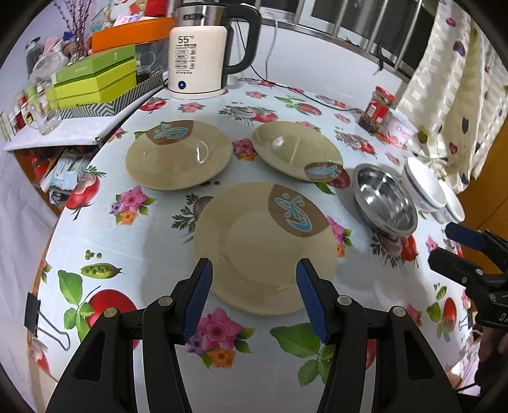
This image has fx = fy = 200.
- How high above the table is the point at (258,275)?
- 0.0cm.
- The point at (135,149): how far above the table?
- 1.7cm.
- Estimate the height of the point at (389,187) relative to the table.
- 3.0cm.
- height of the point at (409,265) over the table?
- 0.0cm.
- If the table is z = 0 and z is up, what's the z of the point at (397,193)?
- 3.2cm.
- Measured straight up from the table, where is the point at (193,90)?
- 2.3cm.
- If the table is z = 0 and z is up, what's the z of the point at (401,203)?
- 2.8cm.
